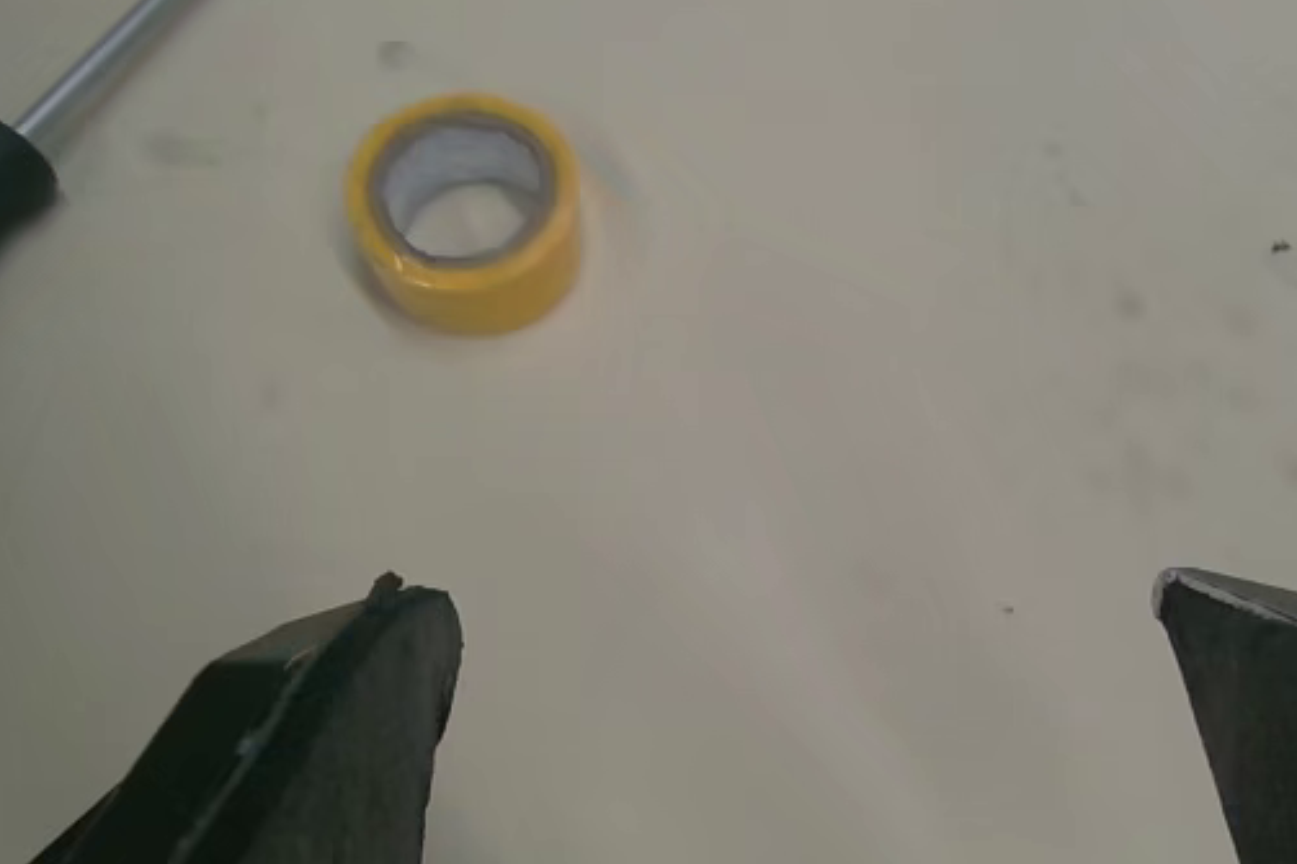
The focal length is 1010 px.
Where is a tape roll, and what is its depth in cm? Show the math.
Pixel: (455, 140)
Edges: (462, 96), (462, 331)
Size in pixels = 331 − 96 = 235 px
Actual size ≈ 4.6 cm
Distance = focal length × actual size / size in pixels = 1010 × 4.6 / 235 = 19.8 cm
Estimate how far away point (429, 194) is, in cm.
19.6
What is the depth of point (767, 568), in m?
0.171
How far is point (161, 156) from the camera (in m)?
0.199
